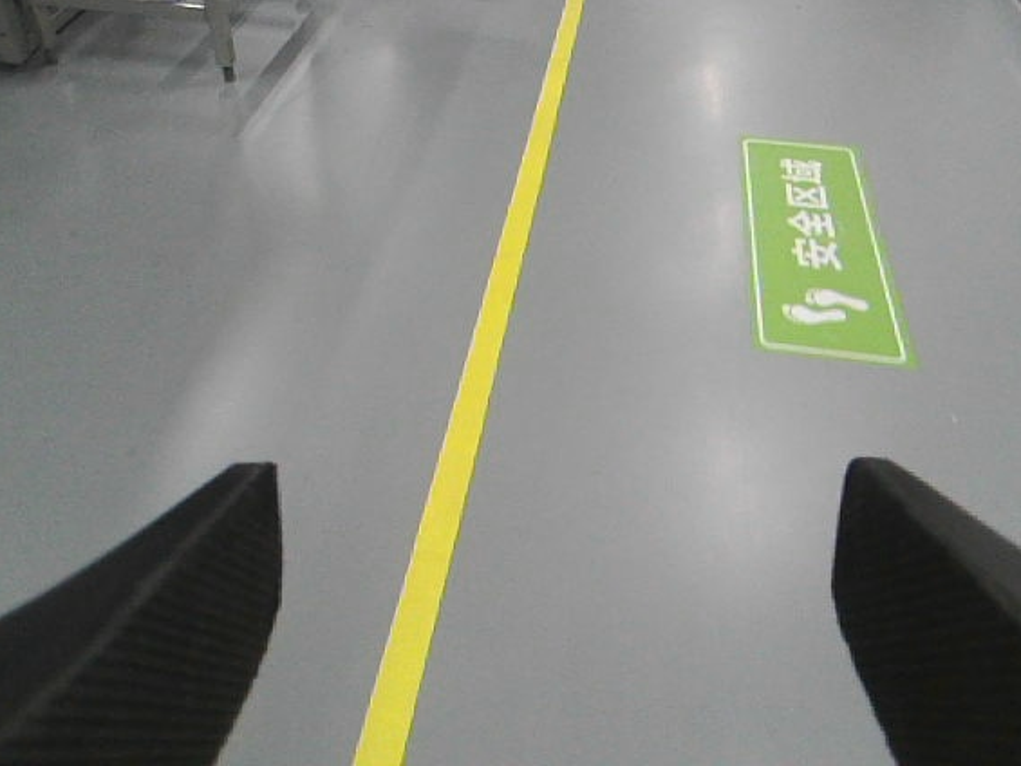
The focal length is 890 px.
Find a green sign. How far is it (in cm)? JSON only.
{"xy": [824, 291], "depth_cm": 179.5}
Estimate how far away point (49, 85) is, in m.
2.212
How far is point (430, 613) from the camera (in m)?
1.203
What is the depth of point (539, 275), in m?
1.771
